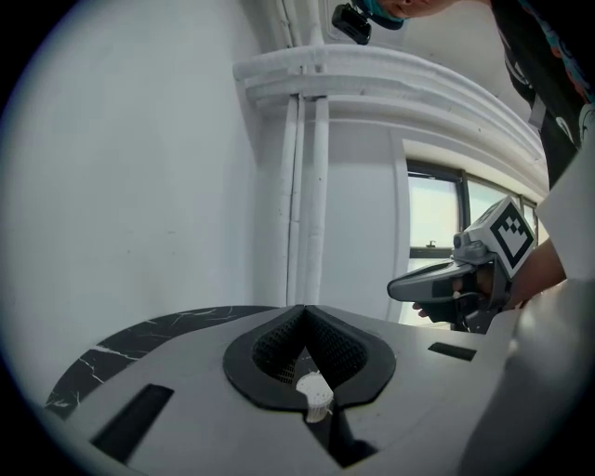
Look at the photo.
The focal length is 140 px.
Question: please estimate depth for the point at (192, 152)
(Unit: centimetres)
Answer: approximately 43.2 cm

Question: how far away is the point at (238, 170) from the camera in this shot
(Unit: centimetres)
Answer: approximately 74.0 cm

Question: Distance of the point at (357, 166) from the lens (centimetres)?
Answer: approximately 86.1 cm

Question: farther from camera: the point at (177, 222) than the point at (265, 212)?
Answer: no

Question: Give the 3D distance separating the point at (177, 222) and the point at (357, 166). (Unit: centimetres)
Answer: approximately 104.5 cm

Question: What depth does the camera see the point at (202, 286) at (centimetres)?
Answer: approximately 52.8 cm

